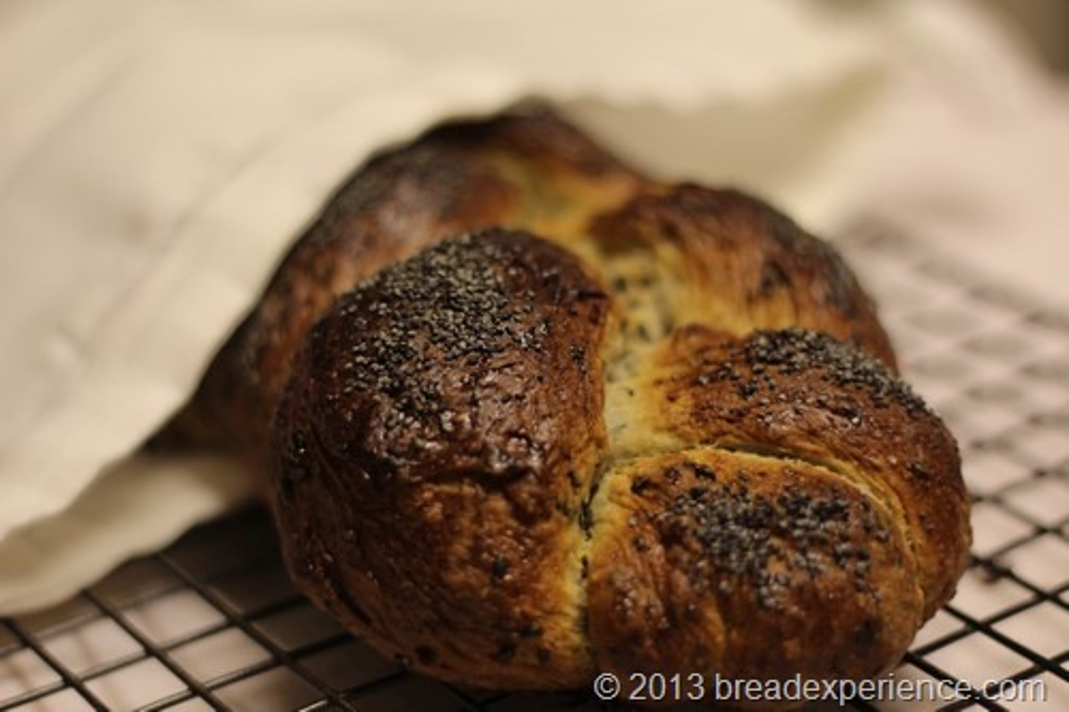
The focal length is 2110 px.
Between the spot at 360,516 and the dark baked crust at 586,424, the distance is 5cm.
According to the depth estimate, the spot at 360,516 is 39cm from the camera.
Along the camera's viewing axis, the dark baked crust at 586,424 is 39cm out.
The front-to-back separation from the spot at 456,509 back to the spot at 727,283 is 6cm.
